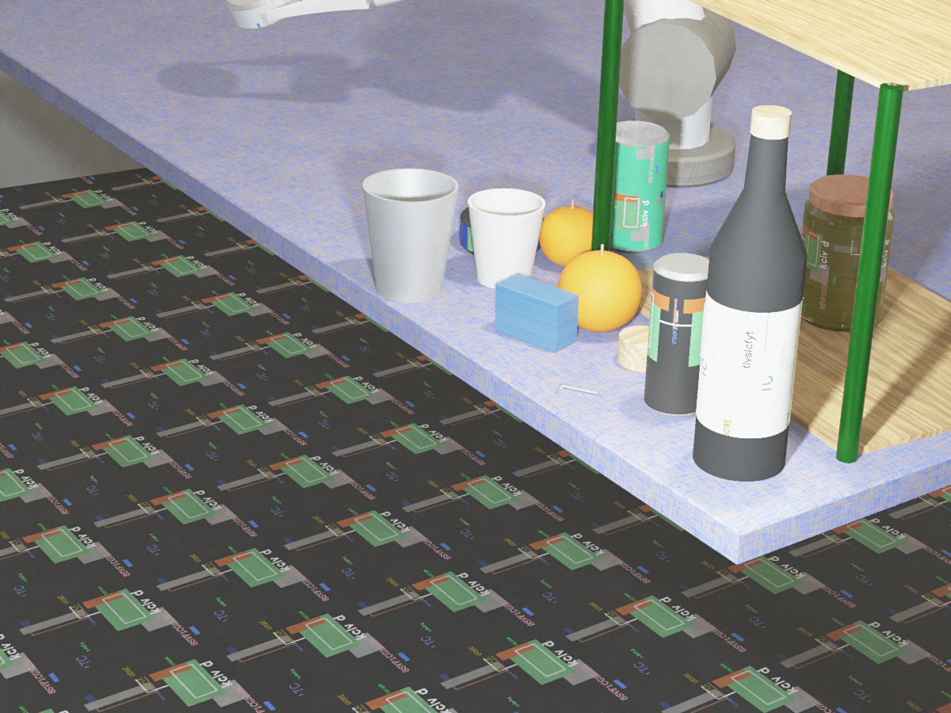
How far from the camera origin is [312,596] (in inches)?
116.66

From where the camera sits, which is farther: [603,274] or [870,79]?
[603,274]

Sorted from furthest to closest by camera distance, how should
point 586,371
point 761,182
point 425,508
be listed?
point 425,508, point 586,371, point 761,182

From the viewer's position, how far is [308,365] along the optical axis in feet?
11.999

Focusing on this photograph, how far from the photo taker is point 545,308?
1824 millimetres

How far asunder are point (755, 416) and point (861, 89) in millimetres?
1064

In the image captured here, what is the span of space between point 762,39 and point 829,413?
112.6 centimetres

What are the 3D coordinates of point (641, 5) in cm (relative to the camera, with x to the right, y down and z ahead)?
(17.9, -37.9, 217.5)

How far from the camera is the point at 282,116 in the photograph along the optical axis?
2401 mm

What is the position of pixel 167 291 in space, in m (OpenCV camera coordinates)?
(-0.601, -0.126, 3.934)

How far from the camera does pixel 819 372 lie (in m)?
1.800

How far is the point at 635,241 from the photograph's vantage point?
6.695 ft

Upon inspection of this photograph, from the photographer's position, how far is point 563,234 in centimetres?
197.9

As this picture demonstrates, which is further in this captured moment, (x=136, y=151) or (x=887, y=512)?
(x=887, y=512)

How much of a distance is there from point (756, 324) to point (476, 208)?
47.2cm

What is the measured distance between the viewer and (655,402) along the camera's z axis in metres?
1.724

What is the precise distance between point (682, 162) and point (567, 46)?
0.532 metres
